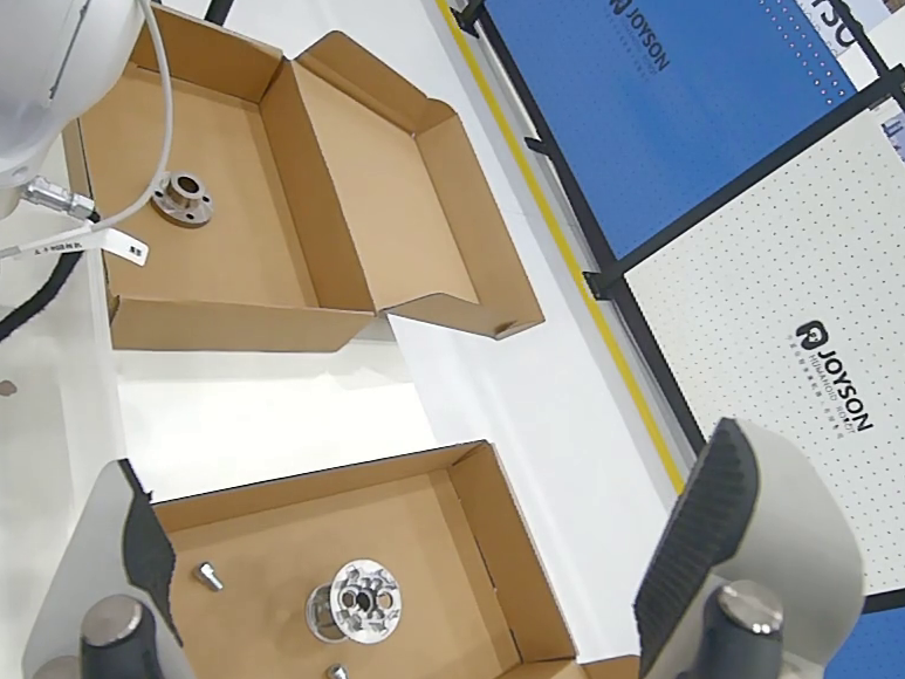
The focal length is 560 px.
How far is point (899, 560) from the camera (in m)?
1.673
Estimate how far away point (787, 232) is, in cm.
179.3
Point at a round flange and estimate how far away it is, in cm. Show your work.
Position in the image: (183, 198)
Edges: (159, 184), (211, 215)
Size in pixels = sqrt((211 - 159)**2 + (215 - 184)**2) = 61 px
True size ~ 4.9 cm
Distance from the camera = focal length * true size / size in pixels = 560 * 4.9 / 61 = 45.0 cm
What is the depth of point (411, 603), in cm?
47.1
